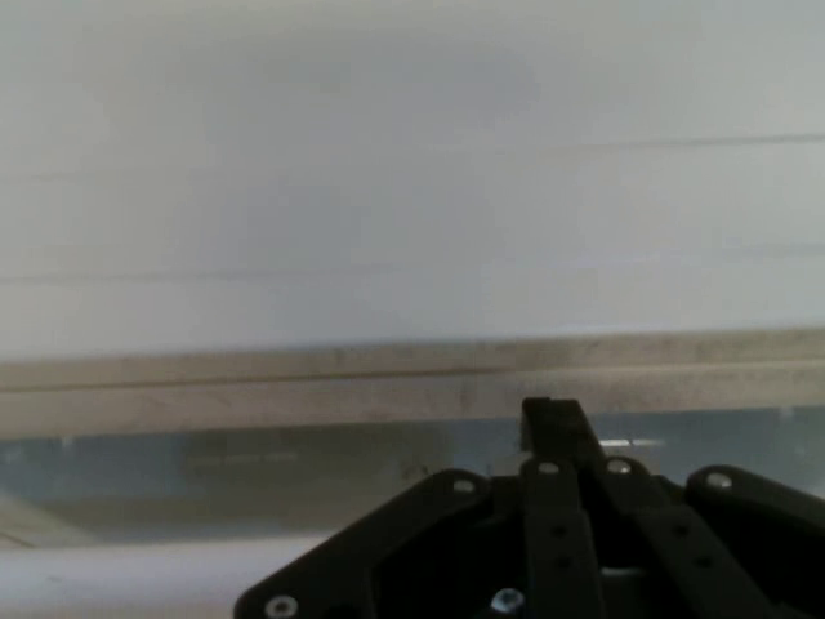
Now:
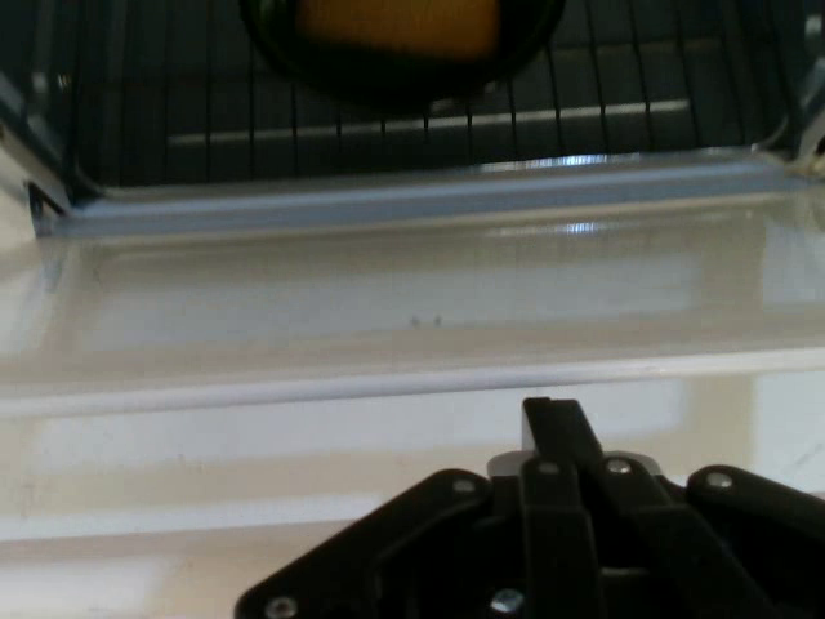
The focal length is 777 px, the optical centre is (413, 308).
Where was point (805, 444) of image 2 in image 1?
out of view
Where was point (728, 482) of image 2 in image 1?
on the gripper
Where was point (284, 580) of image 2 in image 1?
on the gripper
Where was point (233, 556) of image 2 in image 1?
out of view
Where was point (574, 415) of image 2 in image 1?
on the gripper
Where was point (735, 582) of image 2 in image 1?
on the gripper
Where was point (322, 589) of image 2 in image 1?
on the gripper
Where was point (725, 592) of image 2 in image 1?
on the gripper
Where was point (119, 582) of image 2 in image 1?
out of view
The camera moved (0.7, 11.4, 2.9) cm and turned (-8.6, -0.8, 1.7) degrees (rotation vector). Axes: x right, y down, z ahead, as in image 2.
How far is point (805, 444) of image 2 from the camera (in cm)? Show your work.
Same point in image 1: out of view, so can't triangulate
Estimated depth ≈ 41.0 cm
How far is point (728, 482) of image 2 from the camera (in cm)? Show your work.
Same point in image 1: it moves with the camera, so can't triangulate
Estimated depth ≈ 13.5 cm
